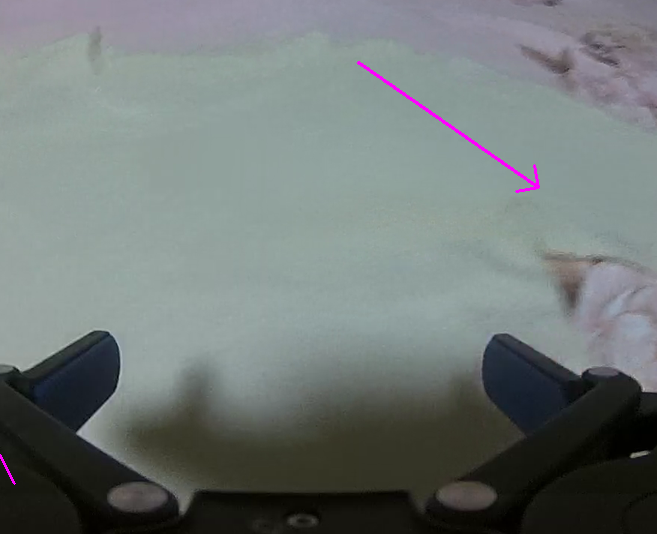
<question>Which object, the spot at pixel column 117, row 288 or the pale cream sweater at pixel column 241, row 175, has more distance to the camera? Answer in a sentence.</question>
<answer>For the spot at pixel column 117, row 288 versus the pale cream sweater at pixel column 241, row 175, the deeper object is the pale cream sweater at pixel column 241, row 175.</answer>
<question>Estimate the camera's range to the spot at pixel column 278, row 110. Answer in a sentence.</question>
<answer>Measured from the camera, the spot at pixel column 278, row 110 is 31.8 cm away.</answer>
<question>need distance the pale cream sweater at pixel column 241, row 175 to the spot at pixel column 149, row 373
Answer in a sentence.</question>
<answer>Taking depth into account, the pale cream sweater at pixel column 241, row 175 and the spot at pixel column 149, row 373 are 11.8 cm apart.</answer>
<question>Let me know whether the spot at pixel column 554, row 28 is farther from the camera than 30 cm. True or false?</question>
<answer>True.</answer>
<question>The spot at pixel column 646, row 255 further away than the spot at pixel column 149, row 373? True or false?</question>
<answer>True.</answer>
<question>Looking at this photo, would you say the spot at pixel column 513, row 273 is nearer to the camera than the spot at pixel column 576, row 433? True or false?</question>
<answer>False.</answer>
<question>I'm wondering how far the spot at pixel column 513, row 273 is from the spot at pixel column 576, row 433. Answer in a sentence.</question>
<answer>The distance from the spot at pixel column 576, row 433 to the spot at pixel column 513, row 273 is 20.1 cm.</answer>
